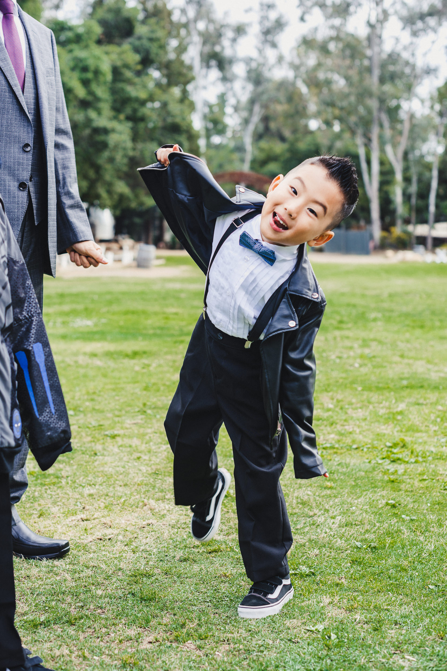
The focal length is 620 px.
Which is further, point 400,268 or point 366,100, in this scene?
point 366,100

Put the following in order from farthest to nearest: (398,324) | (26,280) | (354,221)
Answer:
(354,221) → (398,324) → (26,280)

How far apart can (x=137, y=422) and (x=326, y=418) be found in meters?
1.46

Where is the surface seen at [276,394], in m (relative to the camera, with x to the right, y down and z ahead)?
(0.19, 0.21, 2.22)

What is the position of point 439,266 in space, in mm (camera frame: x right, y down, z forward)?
(8429, -2667, 24266)

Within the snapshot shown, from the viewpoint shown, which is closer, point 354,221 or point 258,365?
point 258,365

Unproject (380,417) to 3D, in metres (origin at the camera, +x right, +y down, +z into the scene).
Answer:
(1.23, 0.64, 4.88)

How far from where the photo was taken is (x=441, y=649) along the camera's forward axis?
210 cm

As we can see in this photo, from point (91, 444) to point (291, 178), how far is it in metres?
2.66

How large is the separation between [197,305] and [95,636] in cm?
970

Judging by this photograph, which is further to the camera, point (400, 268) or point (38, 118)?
point (400, 268)

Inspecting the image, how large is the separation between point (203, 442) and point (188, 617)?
66 cm

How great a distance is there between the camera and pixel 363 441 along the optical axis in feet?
14.2

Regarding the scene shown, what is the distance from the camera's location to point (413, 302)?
12469 mm

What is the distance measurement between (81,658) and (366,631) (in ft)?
3.25

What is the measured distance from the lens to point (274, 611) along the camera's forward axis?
7.64 ft

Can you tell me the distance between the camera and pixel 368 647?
6.99 ft

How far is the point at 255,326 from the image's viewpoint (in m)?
2.24

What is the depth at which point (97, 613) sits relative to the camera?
7.64ft

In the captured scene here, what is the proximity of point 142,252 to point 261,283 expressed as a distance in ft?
66.3

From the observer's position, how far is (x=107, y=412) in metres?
5.02

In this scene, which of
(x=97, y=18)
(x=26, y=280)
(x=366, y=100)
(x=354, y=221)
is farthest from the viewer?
(x=354, y=221)

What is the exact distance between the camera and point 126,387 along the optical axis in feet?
19.0
